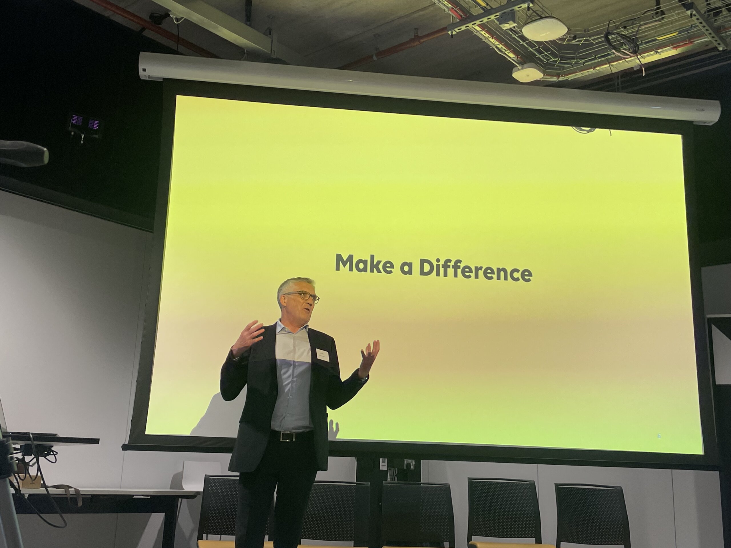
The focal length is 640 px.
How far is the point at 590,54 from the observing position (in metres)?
4.24

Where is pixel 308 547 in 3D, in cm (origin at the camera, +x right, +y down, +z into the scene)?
(-34, 162, 378)

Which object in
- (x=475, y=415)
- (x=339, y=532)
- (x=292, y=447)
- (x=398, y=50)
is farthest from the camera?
(x=398, y=50)

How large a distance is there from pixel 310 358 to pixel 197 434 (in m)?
0.64

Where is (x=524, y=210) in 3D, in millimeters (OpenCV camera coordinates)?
(822, -330, 3297)

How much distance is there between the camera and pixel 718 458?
122 inches

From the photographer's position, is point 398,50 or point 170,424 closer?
point 170,424

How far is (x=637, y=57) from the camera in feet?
12.6

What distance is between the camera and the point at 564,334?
3.17 m

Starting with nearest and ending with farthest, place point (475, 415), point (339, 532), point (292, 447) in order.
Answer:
point (292, 447) < point (475, 415) < point (339, 532)

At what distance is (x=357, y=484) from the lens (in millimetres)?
3854

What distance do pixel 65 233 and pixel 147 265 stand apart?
0.66 m

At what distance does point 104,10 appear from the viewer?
4.30m

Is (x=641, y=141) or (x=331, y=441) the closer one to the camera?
(x=331, y=441)

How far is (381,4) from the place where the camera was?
4172mm

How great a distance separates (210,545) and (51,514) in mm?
1152

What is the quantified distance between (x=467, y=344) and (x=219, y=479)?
1.91 metres

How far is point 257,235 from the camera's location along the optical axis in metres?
3.11

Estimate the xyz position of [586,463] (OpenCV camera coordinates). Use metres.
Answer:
(1.05, 0.90, 3.02)

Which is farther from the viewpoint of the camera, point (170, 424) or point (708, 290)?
point (708, 290)

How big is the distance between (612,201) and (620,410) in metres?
1.08

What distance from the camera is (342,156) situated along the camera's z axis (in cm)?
326

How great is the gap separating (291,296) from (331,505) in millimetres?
1530
